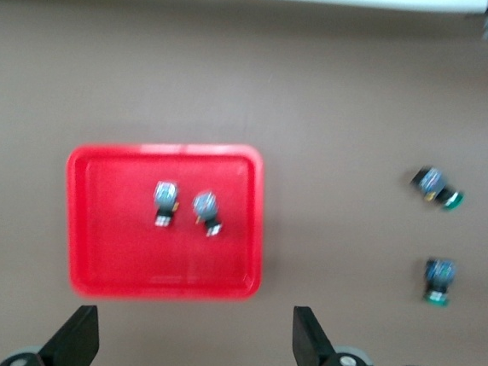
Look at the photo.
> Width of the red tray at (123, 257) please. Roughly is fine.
14 in
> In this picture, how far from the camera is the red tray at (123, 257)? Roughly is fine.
24 in
